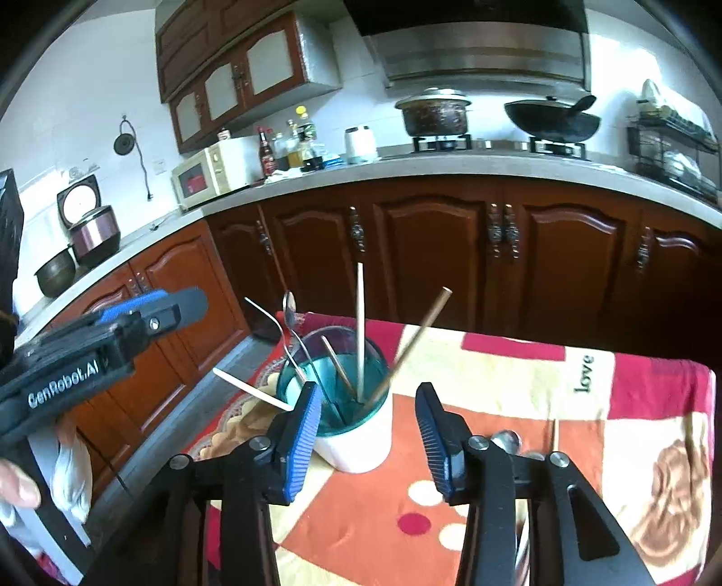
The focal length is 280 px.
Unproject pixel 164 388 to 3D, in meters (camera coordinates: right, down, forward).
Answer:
(-0.896, 0.307, 0.991)

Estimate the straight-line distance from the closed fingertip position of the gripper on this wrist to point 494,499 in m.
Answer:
0.08

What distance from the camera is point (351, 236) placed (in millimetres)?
831

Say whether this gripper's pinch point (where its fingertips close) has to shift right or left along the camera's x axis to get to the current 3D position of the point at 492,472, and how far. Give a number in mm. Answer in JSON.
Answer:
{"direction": "right", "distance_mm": 35}

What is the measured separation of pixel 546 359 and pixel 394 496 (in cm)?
27.1

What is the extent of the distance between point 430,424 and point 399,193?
2.302 ft

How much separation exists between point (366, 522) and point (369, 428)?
0.408ft

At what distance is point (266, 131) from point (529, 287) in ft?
4.18

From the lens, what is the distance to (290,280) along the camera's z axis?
42.01 inches

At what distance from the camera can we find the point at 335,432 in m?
0.23

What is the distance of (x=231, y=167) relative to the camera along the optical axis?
3.667ft

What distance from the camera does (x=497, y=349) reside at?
0.36 m

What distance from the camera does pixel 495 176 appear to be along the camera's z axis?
54.5 cm

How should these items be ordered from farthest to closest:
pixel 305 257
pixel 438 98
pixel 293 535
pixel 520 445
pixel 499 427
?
pixel 305 257, pixel 438 98, pixel 499 427, pixel 520 445, pixel 293 535

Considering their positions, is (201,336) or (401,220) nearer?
(401,220)

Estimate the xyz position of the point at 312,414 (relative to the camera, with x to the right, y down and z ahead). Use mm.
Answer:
(-20, 37, 105)

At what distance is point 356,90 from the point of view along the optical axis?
969 mm

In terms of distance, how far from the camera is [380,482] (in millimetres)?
291

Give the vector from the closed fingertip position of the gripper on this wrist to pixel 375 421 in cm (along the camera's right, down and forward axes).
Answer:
(1.0, 5.7, 11.8)

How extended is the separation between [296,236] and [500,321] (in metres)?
0.73

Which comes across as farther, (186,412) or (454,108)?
(186,412)

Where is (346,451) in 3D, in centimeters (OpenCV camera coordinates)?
(-1.7, 13.3, 25.9)

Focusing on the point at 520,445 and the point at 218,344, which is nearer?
the point at 520,445

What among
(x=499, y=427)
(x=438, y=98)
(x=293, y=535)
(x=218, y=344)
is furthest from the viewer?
(x=218, y=344)

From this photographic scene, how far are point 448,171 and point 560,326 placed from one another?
543 mm

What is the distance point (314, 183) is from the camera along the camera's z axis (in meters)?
0.75

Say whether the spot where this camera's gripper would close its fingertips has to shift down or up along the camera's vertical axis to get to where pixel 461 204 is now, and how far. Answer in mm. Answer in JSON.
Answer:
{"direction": "up", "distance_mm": 330}
